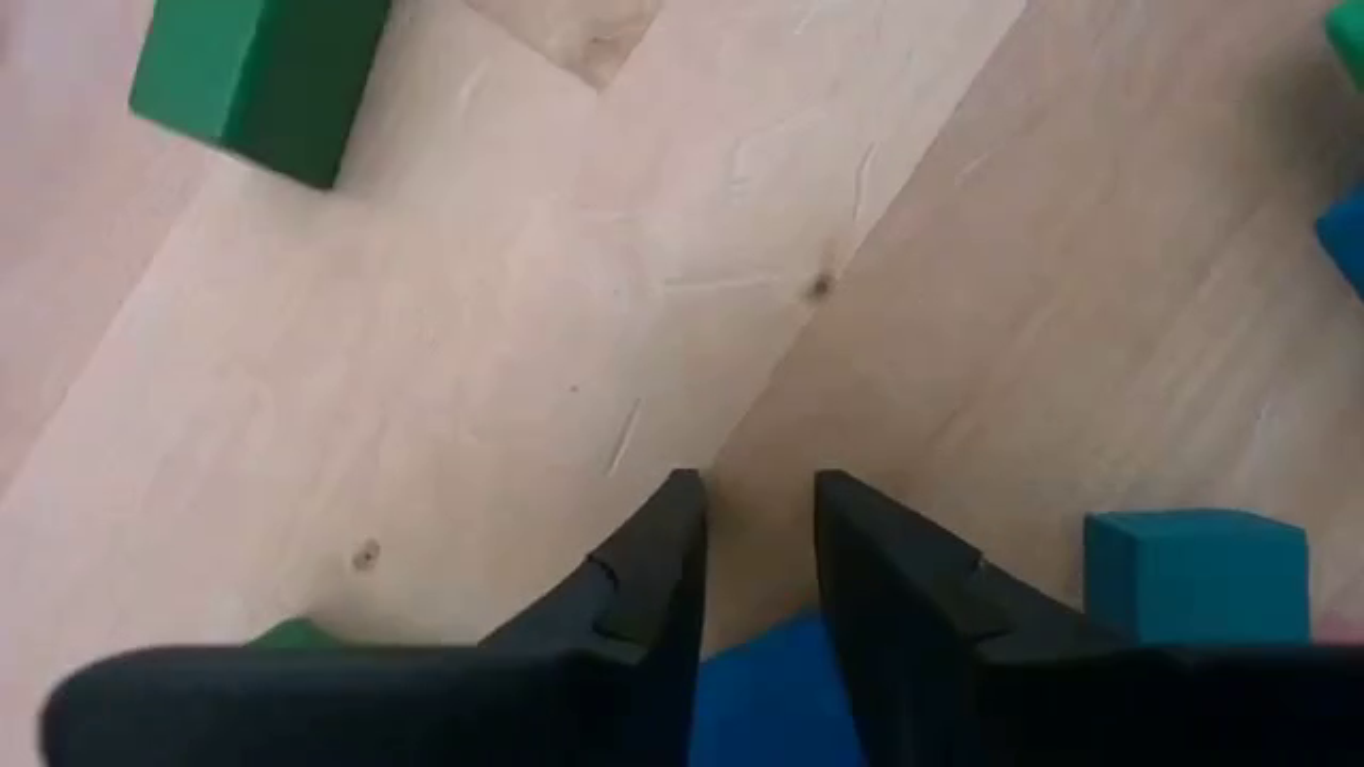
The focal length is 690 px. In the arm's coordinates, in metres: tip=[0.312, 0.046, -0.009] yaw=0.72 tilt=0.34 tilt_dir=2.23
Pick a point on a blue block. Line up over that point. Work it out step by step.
Blue block: pixel (759, 684)
Spot straight below the gripper: (751, 511)
Offset right in the picture ≈ 0.000 m
Offset up in the picture ≈ -0.027 m
Picture right, in the arm's axes = (cos(yaw), sin(yaw)) = (cos(0.72), sin(0.72)) = (0.752, 0.659)
Picture up, in the arm's axes = (-sin(yaw), cos(yaw)) = (-0.659, 0.752)
Move = offset right × picture right + offset up × picture up = 0.000 × (0.752, 0.659) + (-0.027) × (-0.659, 0.752) = (0.018, -0.020) m
Target = tip + move = (0.312, 0.046) + (0.018, -0.020) = (0.330, 0.026) m
Distance to move = √(0.018² + (-0.020)²) = 0.027 m
Lined up before the move (within 0.02 m)? 0.027 ≥ 0.02, so no
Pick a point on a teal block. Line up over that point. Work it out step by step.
Teal block: pixel (1194, 578)
Spot straight below the gripper: (751, 511)
Offset right in the picture ≈ 0.061 m
Offset up in the picture ≈ -0.007 m
Picture right, in the arm's axes = (cos(yaw), sin(yaw)) = (cos(0.72), sin(0.72)) = (0.752, 0.659)
Picture up, in the arm's axes = (-sin(yaw), cos(yaw)) = (-0.659, 0.752)
Move = offset right × picture right + offset up × picture up = 0.061 × (0.752, 0.659) + (-0.007) × (-0.659, 0.752) = (0.050, 0.035) m
Target = tip + move = (0.312, 0.046) + (0.050, 0.035) = (0.362, 0.081) m
Distance to move = √(0.050² + 0.035²) = 0.061 m
Lined up before the move (within 0.02 m)? 0.061 ≥ 0.02, so no
